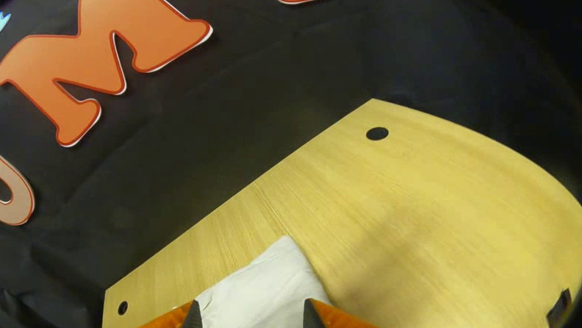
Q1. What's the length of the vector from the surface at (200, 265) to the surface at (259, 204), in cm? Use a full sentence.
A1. A string stretched from the surface at (200, 265) to the surface at (259, 204) would measure 19.9 cm.

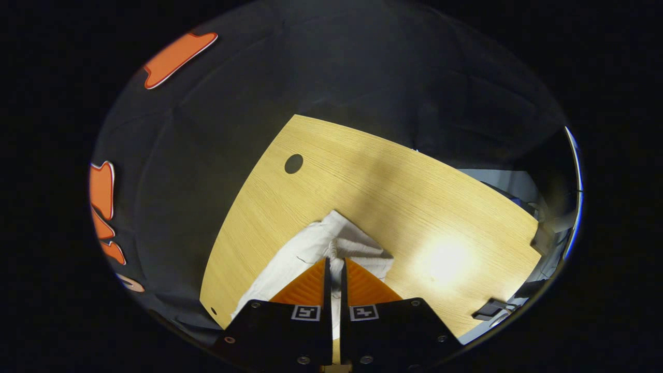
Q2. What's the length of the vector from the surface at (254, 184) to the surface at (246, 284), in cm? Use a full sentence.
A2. A string stretched from the surface at (254, 184) to the surface at (246, 284) would measure 31.1 cm.

